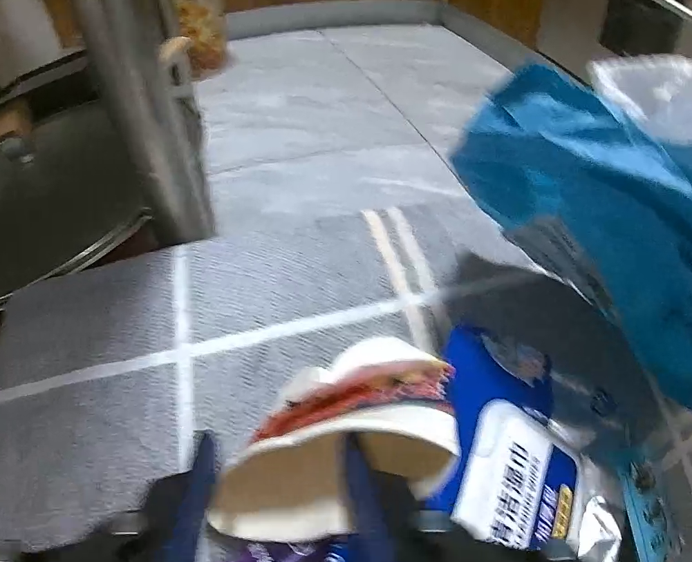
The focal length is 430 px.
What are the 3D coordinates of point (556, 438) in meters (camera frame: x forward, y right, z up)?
(0.149, 0.088, -0.059)

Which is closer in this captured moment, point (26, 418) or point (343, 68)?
point (26, 418)

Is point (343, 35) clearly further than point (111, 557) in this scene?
Yes

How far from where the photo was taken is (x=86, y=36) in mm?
153

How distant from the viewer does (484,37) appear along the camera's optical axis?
1.10m

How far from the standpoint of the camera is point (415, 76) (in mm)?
956

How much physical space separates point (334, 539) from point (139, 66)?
0.23 meters

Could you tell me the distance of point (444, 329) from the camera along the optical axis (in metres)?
0.21

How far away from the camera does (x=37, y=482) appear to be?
145 millimetres

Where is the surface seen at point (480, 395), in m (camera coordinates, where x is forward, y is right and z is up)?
(0.150, 0.051, -0.041)

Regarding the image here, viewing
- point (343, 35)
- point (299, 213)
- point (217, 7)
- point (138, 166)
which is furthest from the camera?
point (343, 35)

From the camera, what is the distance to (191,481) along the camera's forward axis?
8.3 cm

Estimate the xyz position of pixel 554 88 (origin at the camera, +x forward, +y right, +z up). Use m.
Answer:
(0.113, 0.067, 0.062)

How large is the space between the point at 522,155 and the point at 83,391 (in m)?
0.21

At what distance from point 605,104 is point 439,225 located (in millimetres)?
159

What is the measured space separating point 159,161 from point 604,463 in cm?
27.2

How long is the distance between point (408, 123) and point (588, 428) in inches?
29.21

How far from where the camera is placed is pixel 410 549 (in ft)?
0.23

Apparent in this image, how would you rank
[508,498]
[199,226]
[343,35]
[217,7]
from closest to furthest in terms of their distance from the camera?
[508,498] → [199,226] → [217,7] → [343,35]

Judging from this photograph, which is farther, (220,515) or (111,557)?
(220,515)

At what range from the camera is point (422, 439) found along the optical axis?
0.10 metres

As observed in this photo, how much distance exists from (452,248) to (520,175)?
12.8 cm

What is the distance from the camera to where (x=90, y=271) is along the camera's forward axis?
22.9 centimetres
